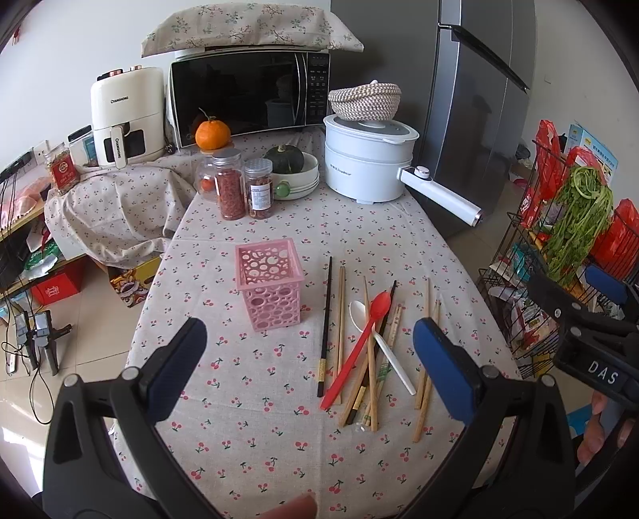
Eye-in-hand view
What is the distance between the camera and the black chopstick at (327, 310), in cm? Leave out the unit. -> 35.3
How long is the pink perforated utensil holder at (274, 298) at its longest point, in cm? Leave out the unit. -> 11.8
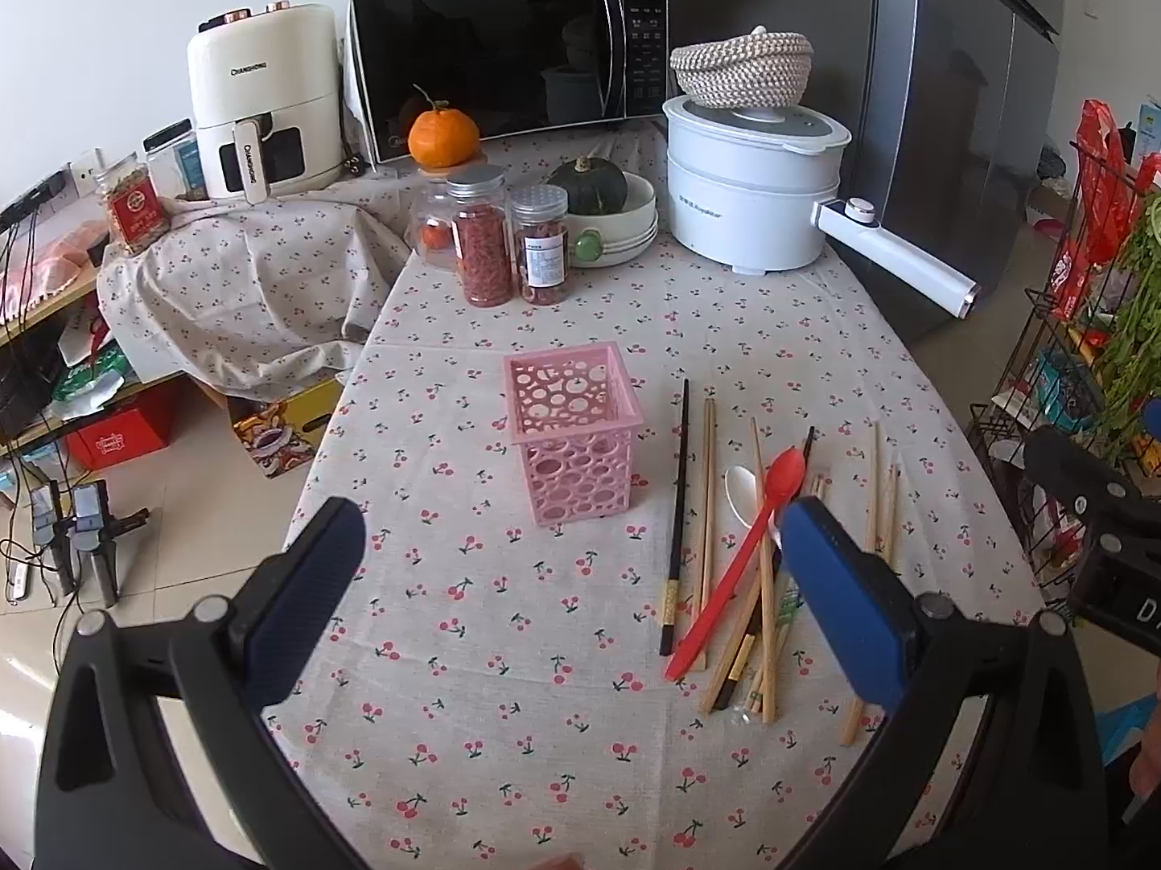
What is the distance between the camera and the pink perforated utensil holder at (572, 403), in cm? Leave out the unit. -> 35.7
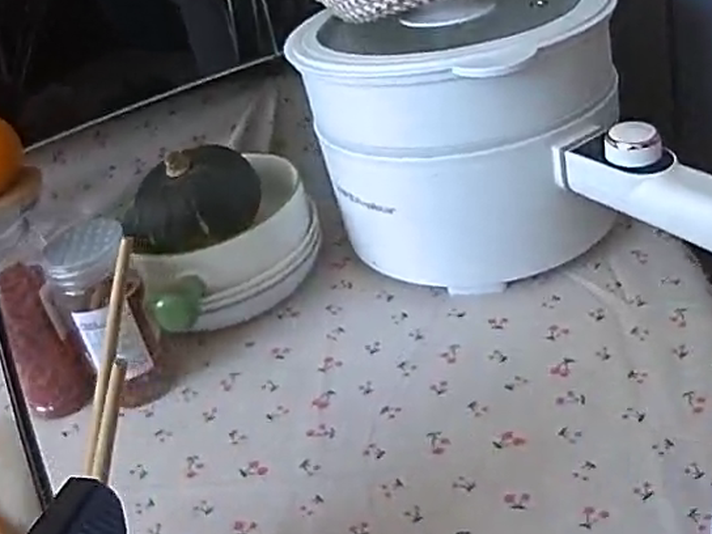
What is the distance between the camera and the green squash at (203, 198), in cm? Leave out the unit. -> 56.7
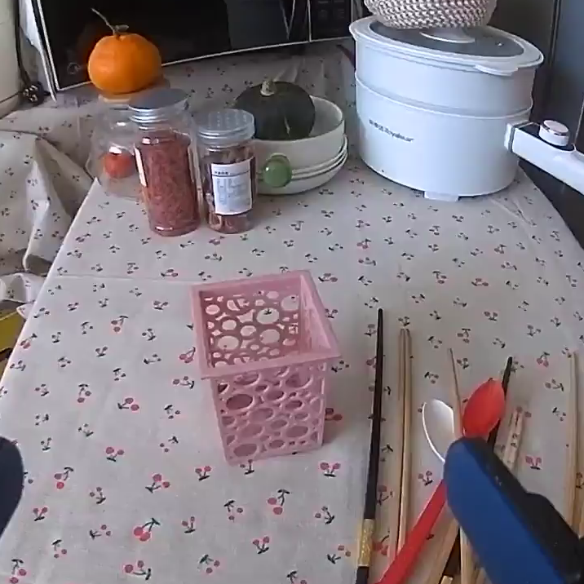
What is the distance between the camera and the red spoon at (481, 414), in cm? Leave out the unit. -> 30.8
